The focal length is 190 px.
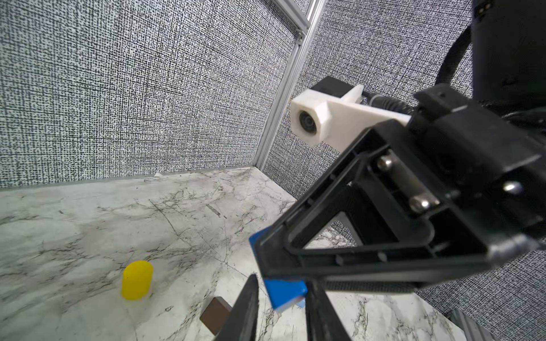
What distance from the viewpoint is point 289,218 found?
8.9 centimetres

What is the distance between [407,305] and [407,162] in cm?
49.8

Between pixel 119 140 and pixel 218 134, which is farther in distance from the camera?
pixel 218 134

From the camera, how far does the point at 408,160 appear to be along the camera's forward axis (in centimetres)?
8.3

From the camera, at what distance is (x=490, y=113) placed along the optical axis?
7.5cm

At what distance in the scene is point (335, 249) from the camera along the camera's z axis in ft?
0.252

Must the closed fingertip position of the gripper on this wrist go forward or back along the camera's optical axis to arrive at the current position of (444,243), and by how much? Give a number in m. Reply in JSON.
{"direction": "back", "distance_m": 0.026}

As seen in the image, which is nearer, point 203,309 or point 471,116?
point 471,116

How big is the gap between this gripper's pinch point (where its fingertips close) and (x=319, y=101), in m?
0.114

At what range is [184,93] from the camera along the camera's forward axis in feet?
1.487

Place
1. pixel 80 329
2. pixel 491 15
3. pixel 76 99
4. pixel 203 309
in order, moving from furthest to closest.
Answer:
pixel 76 99 → pixel 203 309 → pixel 80 329 → pixel 491 15

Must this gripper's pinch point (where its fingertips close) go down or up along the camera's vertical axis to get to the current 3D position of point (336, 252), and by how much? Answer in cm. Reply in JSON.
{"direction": "up", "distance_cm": 2.2}

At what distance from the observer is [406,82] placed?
0.504m

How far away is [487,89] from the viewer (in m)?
0.114

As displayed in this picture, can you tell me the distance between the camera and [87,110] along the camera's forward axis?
339mm

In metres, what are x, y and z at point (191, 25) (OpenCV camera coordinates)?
(-0.186, -0.290, 0.395)

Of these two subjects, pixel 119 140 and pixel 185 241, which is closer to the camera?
pixel 185 241

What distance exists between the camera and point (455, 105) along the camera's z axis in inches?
3.13

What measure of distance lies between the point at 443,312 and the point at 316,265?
2.234ft

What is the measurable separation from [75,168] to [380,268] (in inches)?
20.30

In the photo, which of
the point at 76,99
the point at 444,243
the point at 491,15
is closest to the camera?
the point at 444,243

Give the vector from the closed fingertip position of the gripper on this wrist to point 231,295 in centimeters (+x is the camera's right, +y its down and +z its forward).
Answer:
(-7.5, 11.8, 19.2)

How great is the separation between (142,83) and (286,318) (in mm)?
482

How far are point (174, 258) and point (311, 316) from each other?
0.296 meters

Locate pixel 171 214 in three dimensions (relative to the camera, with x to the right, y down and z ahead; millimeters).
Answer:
(-212, 71, 368)

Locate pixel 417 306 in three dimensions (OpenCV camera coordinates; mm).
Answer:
(312, 282, 438)

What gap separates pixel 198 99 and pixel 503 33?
518mm
